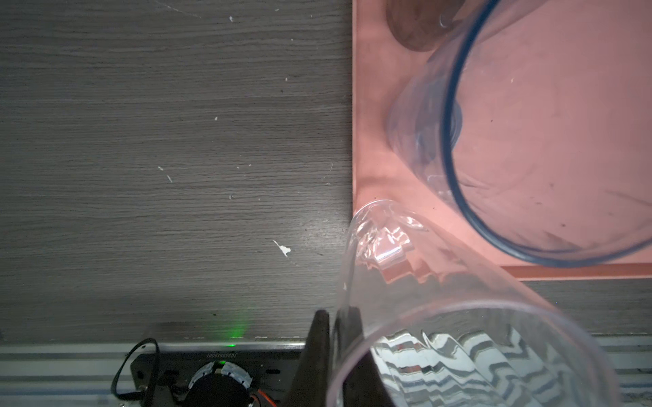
1. If you stretched a string from the spot at pixel 140,354 straight to the spot at pixel 126,137, how long would it be? Say it as you would aloud.
Twenty-two centimetres.
2. Checking: how far is the spot at pixel 246,225 from my camera right now? Say it as you would aloud.
Twenty-two centimetres.
3. Does the spot at pixel 282,23 sit beyond the 11 centimetres mark from the camera? Reply YES or NO.
YES.
4. How far does the camera sit from the spot at pixel 126,137? Say it as you would aloud.
Twenty centimetres.
5. How far away from the viewer does the spot at pixel 140,354 sit? Say it as you would aloud.
Twenty-five centimetres.
